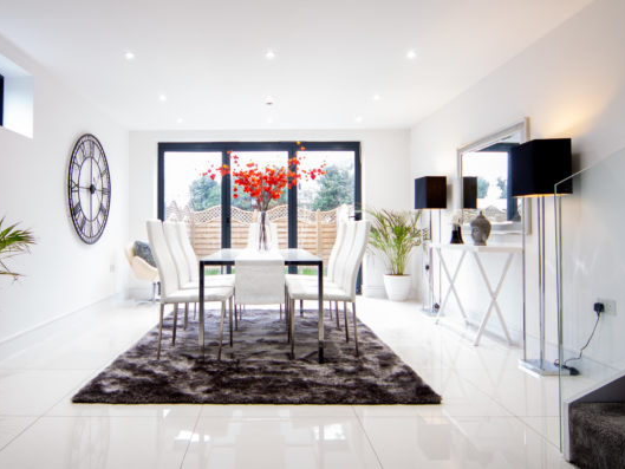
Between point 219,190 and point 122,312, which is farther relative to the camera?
point 219,190

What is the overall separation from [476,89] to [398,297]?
103 inches

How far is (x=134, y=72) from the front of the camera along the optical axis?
3674 mm

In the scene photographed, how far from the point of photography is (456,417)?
7.17 ft

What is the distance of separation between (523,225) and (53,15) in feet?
11.6

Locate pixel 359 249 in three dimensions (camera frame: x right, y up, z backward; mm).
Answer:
(321, -109, -3117)

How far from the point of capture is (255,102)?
4583 mm

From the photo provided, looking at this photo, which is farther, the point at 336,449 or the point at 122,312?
the point at 122,312

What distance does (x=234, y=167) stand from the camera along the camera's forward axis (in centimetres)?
574

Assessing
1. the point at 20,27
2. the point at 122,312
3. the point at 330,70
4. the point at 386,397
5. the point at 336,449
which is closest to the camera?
the point at 336,449

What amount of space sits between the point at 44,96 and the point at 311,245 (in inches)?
143

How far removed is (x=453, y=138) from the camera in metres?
4.72

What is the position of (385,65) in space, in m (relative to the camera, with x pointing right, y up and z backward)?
(0.59, 1.41, -3.69)

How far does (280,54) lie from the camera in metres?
3.40

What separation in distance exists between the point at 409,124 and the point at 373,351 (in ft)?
11.6

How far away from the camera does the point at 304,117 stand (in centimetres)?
525

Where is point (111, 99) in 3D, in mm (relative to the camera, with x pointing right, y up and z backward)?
(-2118, 1412, -4410)

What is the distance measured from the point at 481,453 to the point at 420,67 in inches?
118

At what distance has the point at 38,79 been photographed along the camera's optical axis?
342 cm

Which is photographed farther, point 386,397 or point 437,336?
point 437,336

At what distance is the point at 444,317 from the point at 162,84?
366 centimetres

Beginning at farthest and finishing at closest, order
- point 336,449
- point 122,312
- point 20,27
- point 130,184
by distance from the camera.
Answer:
1. point 130,184
2. point 122,312
3. point 20,27
4. point 336,449

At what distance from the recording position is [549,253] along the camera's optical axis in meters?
3.29
